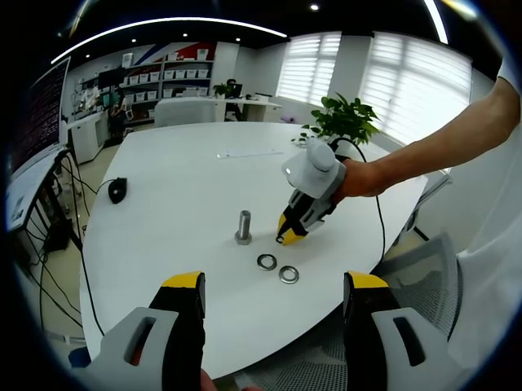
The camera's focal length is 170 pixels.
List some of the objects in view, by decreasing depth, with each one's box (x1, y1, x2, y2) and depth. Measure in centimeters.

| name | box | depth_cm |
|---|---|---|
| white storage bin | [197, 69, 208, 78] | 349.1 |
| white storage bin | [175, 70, 185, 79] | 318.2 |
| white storage bin | [147, 90, 157, 100] | 308.9 |
| white window blind | [276, 32, 341, 106] | 301.0 |
| green potted plant | [213, 83, 232, 97] | 268.8 |
| green potted plant | [291, 93, 378, 145] | 84.4 |
| silver metal bolt | [235, 210, 252, 245] | 31.4 |

